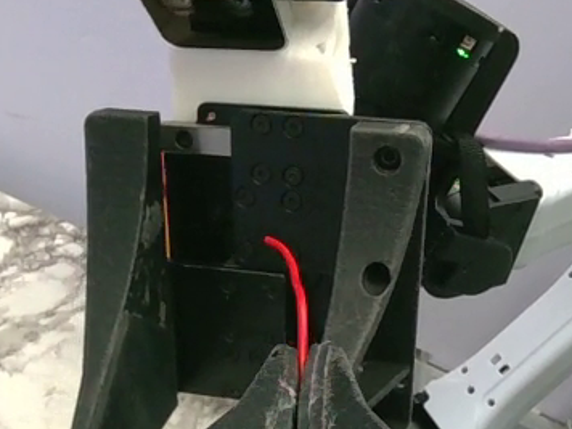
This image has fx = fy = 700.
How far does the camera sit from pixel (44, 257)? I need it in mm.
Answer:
Approx. 761 mm
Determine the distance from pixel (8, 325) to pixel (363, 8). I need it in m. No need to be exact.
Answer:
Approx. 0.51 m
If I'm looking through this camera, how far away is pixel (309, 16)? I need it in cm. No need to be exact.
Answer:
Approx. 21 cm
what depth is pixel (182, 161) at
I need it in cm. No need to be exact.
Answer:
Approx. 22 cm
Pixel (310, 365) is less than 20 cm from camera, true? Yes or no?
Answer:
Yes
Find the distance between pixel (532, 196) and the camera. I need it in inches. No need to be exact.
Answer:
Approx. 13 in
